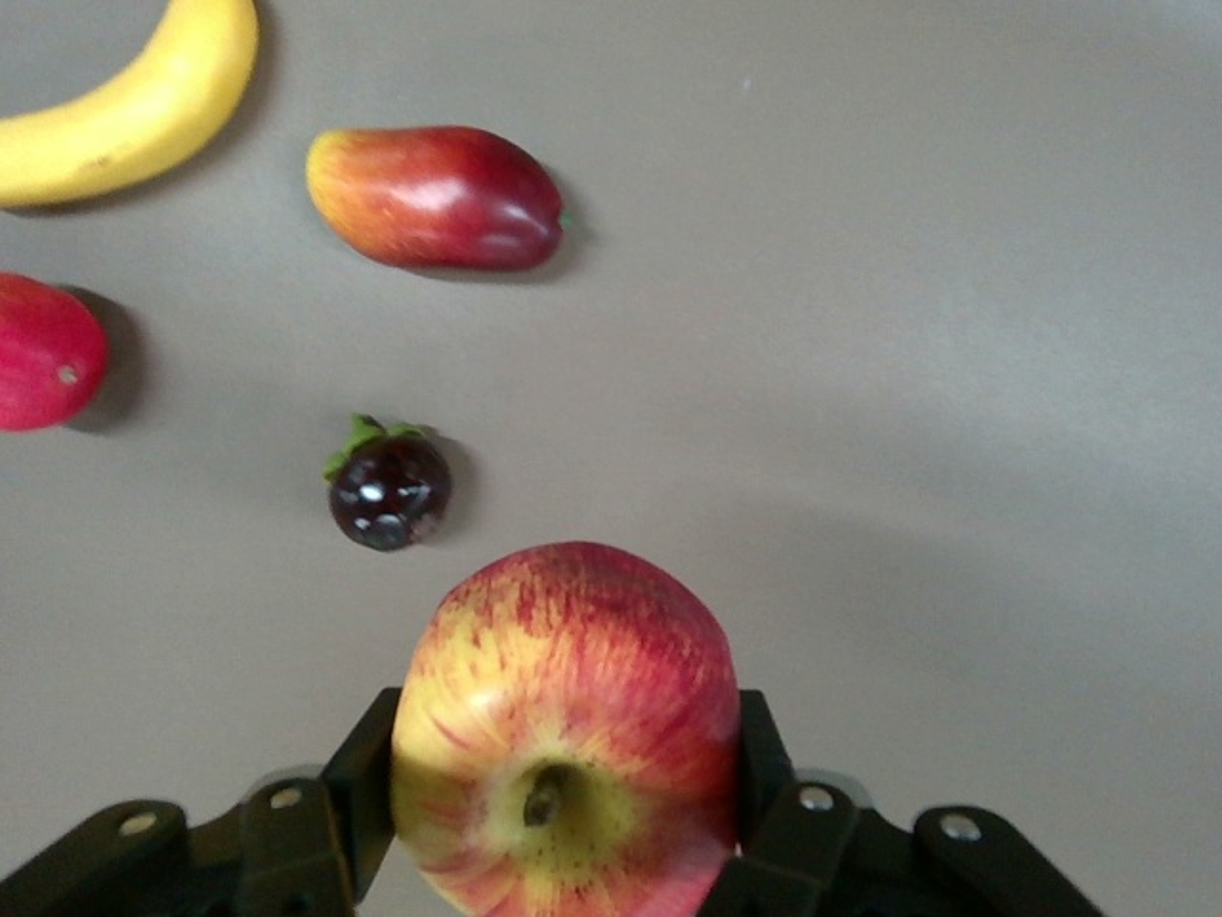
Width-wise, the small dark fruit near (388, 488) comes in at 63mm.
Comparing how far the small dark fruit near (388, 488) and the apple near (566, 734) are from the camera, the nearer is the apple.
